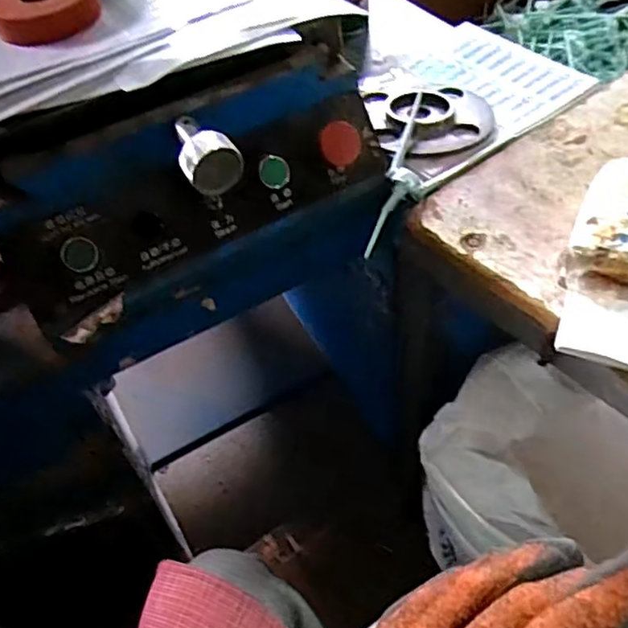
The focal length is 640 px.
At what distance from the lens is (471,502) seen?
58.6cm

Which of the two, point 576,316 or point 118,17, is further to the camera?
point 118,17

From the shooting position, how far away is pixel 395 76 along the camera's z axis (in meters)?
0.760

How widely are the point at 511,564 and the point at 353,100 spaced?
477 millimetres

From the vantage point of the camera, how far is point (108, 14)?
0.604 metres

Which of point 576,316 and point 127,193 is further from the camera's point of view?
point 127,193

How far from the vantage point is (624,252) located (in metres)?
0.483

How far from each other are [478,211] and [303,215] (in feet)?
0.527

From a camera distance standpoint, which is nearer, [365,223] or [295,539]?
[365,223]

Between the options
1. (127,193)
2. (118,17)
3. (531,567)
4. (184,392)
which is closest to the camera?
(531,567)

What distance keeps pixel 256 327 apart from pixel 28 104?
693 millimetres

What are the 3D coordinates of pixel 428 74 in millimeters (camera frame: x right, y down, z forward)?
(138, -287, 768)

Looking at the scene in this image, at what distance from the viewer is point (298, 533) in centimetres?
97.1

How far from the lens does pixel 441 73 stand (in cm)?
76.5

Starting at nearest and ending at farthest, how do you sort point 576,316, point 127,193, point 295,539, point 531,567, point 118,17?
point 531,567
point 576,316
point 127,193
point 118,17
point 295,539

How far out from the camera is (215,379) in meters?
1.145

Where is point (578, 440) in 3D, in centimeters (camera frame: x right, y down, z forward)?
(27.2, 13.0, 66.0)

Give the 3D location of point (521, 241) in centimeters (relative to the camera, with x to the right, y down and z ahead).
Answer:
(18.0, -6.3, 55.8)

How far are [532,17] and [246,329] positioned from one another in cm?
77.6

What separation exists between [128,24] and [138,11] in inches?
1.21

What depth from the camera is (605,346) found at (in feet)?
1.503

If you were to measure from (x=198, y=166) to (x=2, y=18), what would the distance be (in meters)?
0.249

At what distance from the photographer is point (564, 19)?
3.813 feet
